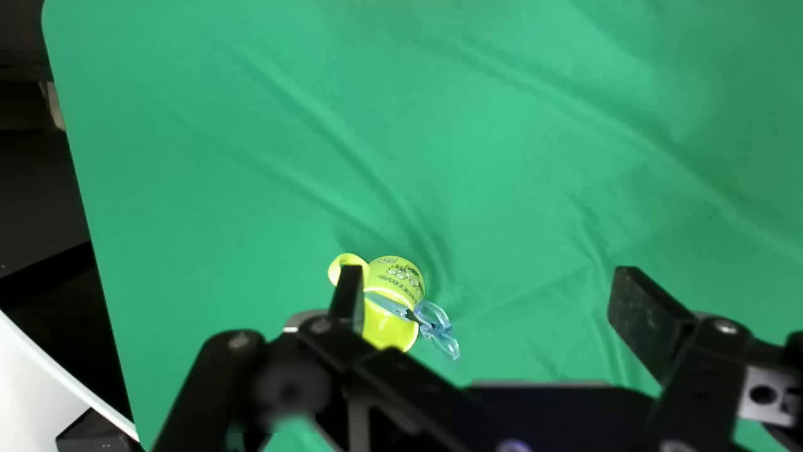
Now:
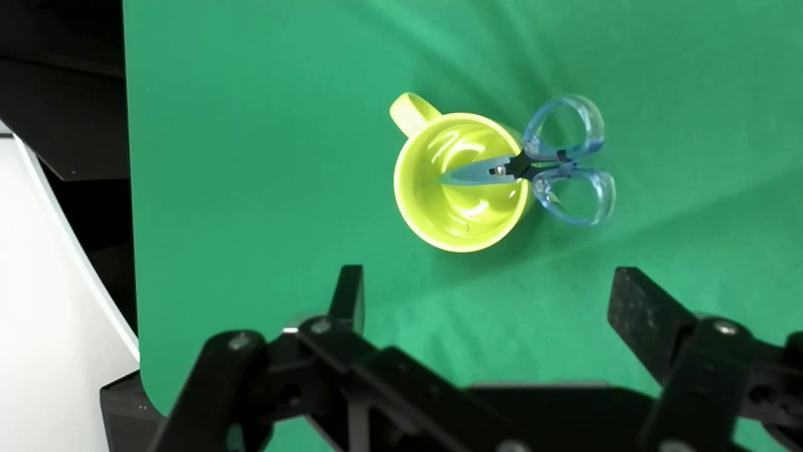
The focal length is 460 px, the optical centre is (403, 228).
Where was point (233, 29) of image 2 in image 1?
[186, 192]
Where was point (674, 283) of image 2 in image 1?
[504, 339]
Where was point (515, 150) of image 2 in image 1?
[409, 307]
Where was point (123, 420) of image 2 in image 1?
out of view
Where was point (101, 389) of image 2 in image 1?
[57, 439]
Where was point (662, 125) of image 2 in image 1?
[488, 256]
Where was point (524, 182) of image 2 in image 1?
[416, 323]
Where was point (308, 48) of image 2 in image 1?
[252, 207]
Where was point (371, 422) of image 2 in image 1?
on the gripper
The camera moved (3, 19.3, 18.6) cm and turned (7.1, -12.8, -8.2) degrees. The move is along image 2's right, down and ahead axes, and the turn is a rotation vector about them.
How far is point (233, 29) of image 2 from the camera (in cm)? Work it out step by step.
In image 1: (186, 192)
Lens distortion: small
Without the rotation = (186, 192) rotated by (-7.1, 12.8, 8.2) degrees = (305, 228)
Shift in y = 228 - 29 = 199 px
Pixels from centre = 228 - 228 = 0 px
Depth = (focal length * move down - pixels from centre * move ahead) / shift = (460 * 19.3 - 0 * 18.6) / 199 = (8878 - 0) / 199 = 8878 / 199 = 44.6 cm
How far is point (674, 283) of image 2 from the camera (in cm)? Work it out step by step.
In image 1: (504, 339)
Lens distortion: small
Without the rotation = (504, 339) rotated by (-7.1, 12.8, 8.2) degrees = (602, 436)
Shift in y = 436 - 283 = 153 px
Pixels from centre = 436 - 228 = 208 px
Depth = (focal length * move down - pixels from centre * move ahead) / shift = (460 * 19.3 - 208 * 18.6) / 153 = (8878 - 3868.8) / 153 = 5009.2 / 153 = 32.7 cm
